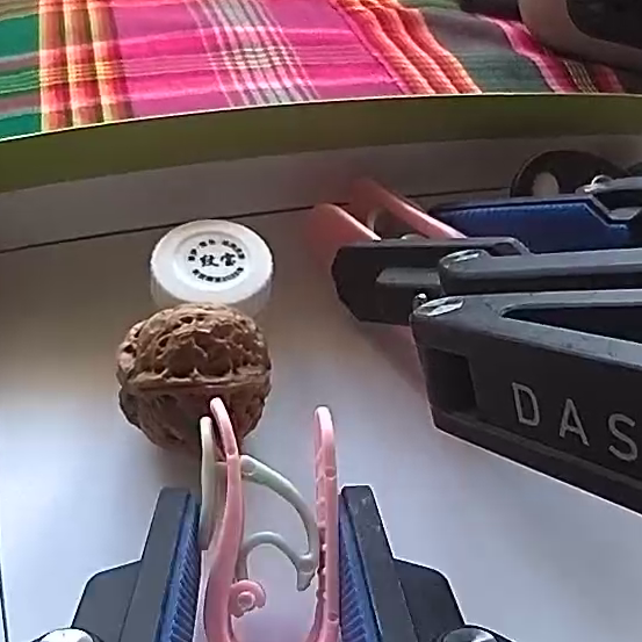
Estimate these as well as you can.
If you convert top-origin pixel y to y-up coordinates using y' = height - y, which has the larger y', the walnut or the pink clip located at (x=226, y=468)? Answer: The walnut
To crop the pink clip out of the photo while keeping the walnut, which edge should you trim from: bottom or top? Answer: Bottom
